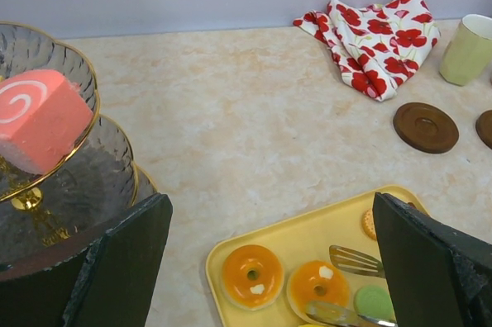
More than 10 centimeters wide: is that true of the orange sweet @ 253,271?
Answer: nope
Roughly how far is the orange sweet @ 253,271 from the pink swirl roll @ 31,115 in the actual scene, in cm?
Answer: 26.9 centimeters
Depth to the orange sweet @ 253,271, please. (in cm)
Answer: 39.1 centimeters
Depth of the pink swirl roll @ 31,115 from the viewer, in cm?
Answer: 20.1 centimeters
